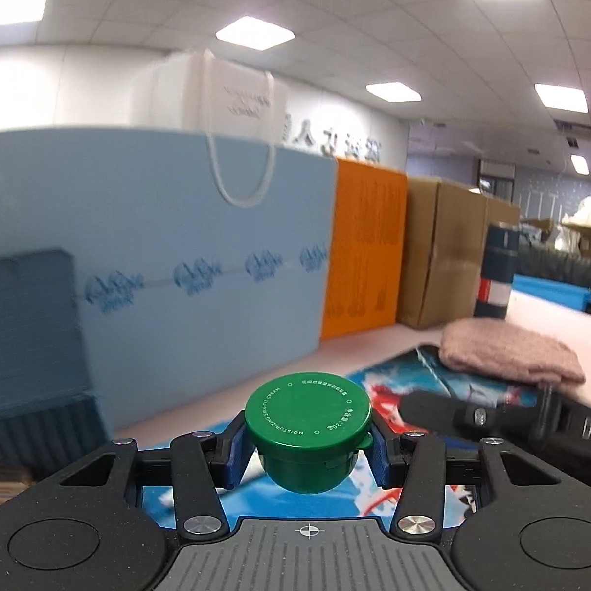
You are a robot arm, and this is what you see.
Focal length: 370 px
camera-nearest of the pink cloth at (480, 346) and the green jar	green jar
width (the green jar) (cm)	3.9
